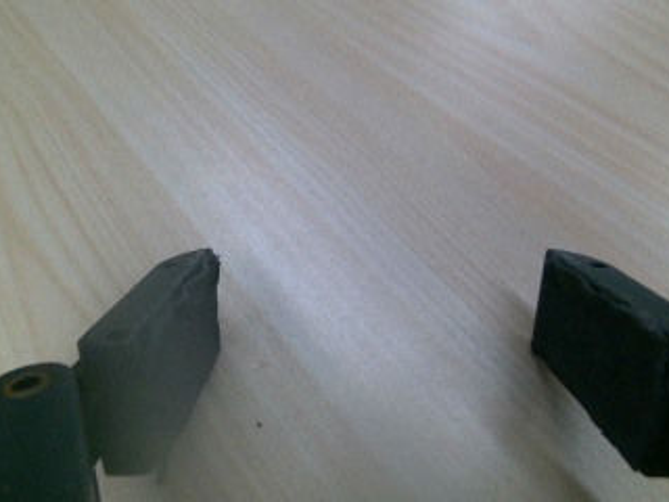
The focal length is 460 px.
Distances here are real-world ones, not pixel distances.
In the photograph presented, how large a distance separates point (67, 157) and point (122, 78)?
0.035 metres

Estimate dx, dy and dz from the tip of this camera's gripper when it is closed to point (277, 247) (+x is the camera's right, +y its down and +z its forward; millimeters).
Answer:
(-25, -7, 5)

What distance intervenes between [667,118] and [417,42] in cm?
8.3

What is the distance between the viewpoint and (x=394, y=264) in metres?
0.115

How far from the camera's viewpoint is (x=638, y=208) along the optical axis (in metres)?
0.123

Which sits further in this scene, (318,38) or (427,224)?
(318,38)

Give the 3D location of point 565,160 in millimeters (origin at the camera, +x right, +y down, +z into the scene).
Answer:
(67, -26, 131)

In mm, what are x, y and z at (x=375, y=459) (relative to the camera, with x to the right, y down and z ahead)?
(8, 43, 93)

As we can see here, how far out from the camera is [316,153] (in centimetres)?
13.3

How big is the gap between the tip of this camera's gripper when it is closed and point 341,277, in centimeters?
0.8

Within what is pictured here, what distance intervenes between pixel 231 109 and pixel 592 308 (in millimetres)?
114

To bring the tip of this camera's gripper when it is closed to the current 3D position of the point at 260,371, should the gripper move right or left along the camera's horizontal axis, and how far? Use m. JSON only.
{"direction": "left", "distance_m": 0.026}

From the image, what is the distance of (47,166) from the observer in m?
0.131

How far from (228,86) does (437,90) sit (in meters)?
0.067

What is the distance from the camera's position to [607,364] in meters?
0.070

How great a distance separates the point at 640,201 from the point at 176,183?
0.423 ft

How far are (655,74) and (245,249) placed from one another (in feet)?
0.476

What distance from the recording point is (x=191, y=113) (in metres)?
0.141

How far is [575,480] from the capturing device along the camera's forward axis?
0.091 metres

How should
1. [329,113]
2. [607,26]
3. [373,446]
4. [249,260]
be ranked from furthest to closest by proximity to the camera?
1. [607,26]
2. [329,113]
3. [249,260]
4. [373,446]

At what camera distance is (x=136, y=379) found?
62mm

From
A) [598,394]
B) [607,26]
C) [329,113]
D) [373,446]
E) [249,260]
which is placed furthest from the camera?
[607,26]

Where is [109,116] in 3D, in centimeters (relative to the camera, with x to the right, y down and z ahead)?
(-7.0, -4.2, 14.1)

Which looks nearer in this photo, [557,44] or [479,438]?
[479,438]

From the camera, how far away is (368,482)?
0.298 ft

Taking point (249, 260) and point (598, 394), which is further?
point (249, 260)

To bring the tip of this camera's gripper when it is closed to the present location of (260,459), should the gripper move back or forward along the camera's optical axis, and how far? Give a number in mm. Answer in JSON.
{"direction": "back", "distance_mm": 19}
